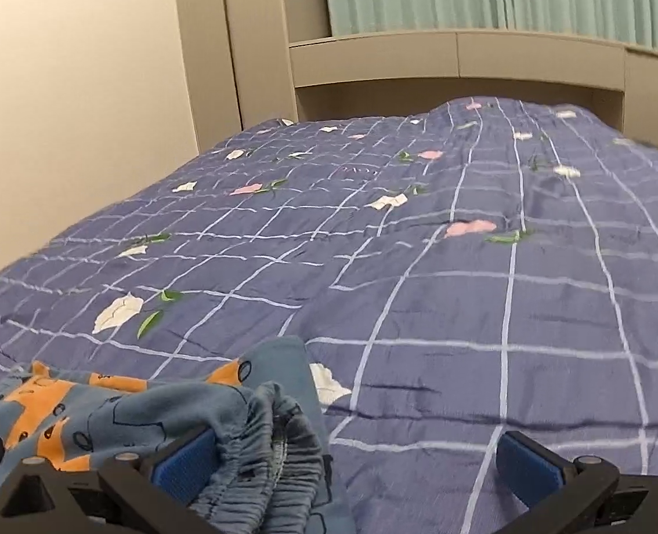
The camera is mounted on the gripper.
<question>is the pants @ x=63, y=415 closer than 29 centimeters to the camera
Answer yes or no.</question>
<answer>yes</answer>
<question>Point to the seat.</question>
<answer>not found</answer>
<question>Next, the distance between the point at x=271, y=334 and the point at x=317, y=462. (Unit: cm) Number only.</question>
<answer>13.1</answer>
